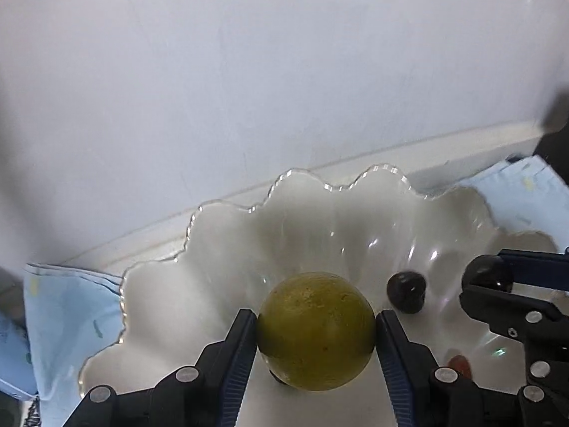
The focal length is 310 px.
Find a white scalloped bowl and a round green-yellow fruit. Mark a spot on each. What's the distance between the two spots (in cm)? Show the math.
White scalloped bowl: at (229, 238), depth ≈ 18.9 cm
Round green-yellow fruit: at (317, 331), depth ≈ 9.9 cm
Difference across the image ≈ 6.3 cm
Depth difference = 18.9 − 9.9 = 9.0 cm
Total distance = √(difference across the image² + depth difference²) = √(6.3² + 9.0²) = 11.0 cm
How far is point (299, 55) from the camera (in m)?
0.157
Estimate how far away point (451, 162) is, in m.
0.268
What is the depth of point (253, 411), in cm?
15.8
